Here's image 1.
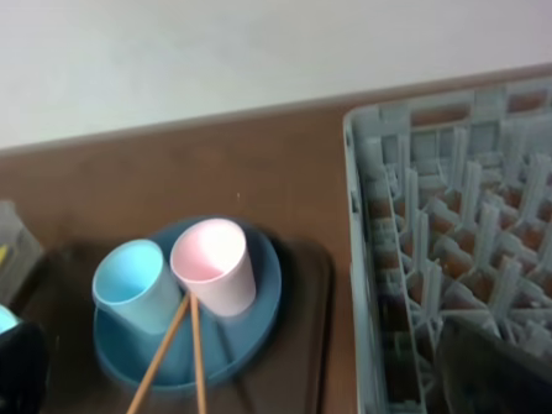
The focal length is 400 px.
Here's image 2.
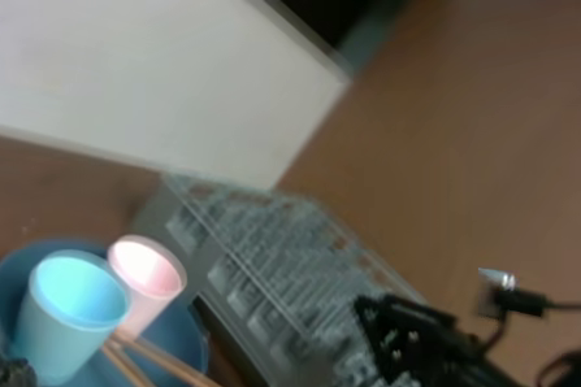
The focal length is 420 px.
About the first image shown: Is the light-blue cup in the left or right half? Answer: left
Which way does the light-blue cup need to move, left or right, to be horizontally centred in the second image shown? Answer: right
